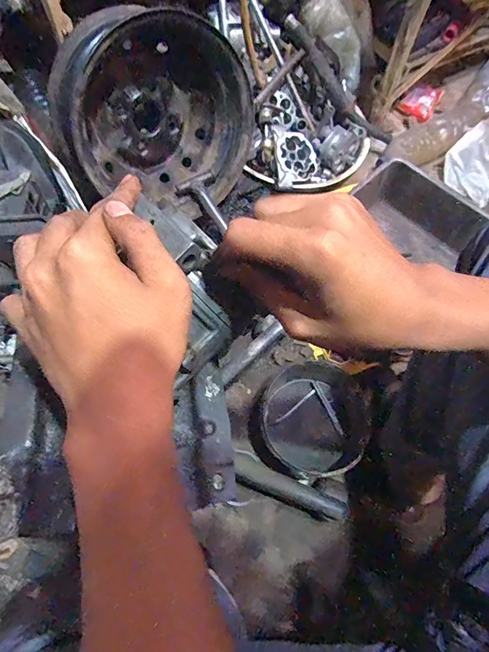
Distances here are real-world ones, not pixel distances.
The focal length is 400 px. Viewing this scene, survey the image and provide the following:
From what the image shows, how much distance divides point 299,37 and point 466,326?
3.164 ft

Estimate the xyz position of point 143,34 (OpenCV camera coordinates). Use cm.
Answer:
(-18.9, -54.7, 75.0)

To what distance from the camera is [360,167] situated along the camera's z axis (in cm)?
102.0

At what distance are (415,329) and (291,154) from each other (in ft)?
2.584

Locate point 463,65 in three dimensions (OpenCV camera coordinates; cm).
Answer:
(59.3, -70.4, 108.3)

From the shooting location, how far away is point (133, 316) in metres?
0.204

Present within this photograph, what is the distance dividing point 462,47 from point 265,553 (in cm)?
127.8

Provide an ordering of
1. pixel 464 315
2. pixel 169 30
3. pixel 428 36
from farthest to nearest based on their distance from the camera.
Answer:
pixel 428 36 > pixel 169 30 > pixel 464 315

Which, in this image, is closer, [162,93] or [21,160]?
[21,160]

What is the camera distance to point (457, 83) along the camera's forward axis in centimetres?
111.9

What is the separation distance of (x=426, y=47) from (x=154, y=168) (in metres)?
0.720

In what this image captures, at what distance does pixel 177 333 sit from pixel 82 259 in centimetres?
6.0

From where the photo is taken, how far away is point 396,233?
922mm

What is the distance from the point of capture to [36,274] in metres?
0.205

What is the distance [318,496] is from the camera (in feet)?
2.085

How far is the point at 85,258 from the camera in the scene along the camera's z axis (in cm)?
20.0

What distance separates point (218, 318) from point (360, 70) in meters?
1.010

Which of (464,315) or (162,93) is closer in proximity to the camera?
(464,315)

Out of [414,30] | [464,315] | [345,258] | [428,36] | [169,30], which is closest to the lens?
[345,258]

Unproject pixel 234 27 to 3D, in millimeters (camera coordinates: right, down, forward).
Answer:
(-22, -643, 861)

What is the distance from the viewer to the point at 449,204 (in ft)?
2.834

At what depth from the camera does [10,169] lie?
0.693 meters

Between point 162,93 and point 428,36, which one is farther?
point 428,36
